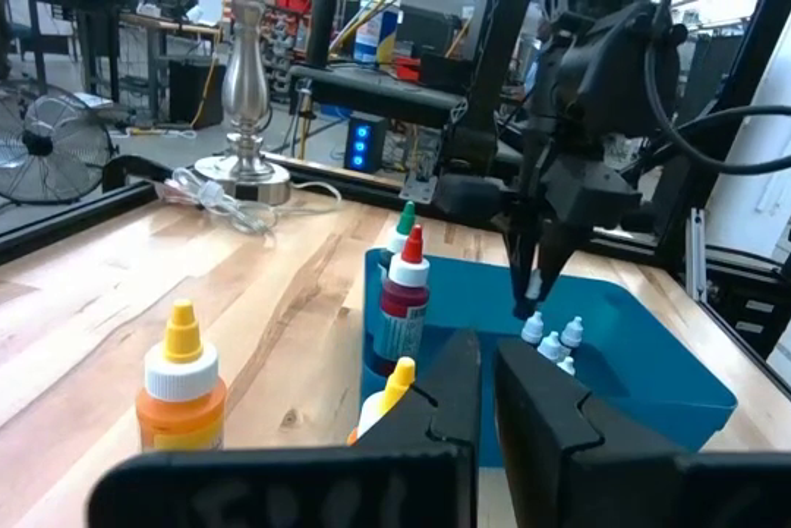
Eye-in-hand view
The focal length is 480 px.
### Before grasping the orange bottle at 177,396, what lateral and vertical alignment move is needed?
4.8 inches left; 2.4 inches down

